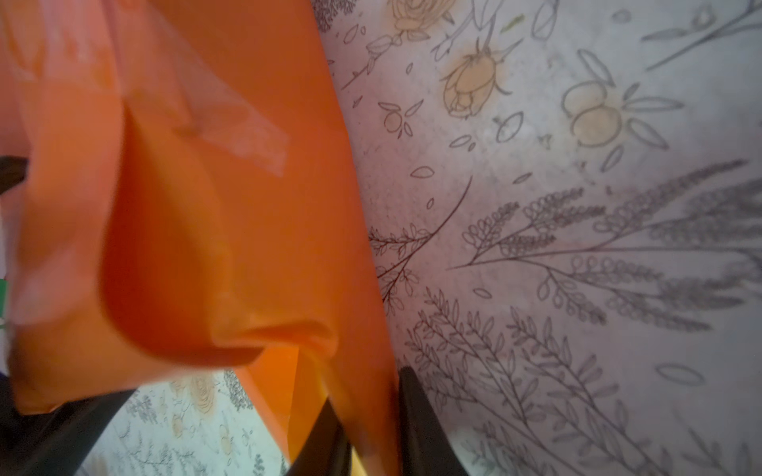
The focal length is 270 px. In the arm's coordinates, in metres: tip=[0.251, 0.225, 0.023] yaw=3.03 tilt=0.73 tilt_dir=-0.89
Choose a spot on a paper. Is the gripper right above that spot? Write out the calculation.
Paper: at (554, 127)
Spot straight below the gripper: (379, 384)
Gap right in the picture ≈ 0.053 m
Gap up in the picture ≈ 0.079 m
Picture right, in the arm's axes = (cos(yaw), sin(yaw)) = (cos(3.03), sin(3.03)) = (-0.994, 0.111)
Picture up, in the arm's axes = (-sin(yaw), cos(yaw)) = (-0.111, -0.994)
Move = gap right × picture right + gap up × picture up = 0.053 × (-0.994, 0.111) + 0.079 × (-0.111, -0.994) = (-0.061, -0.073) m
Goal = tip + move = (0.251, 0.225) + (-0.061, -0.073) = (0.190, 0.152) m
Length of the move = √((-0.061)² + (-0.073)²) = 0.095 m
Lined up (within 0.02 m)? 0.095 ≥ 0.02, so no
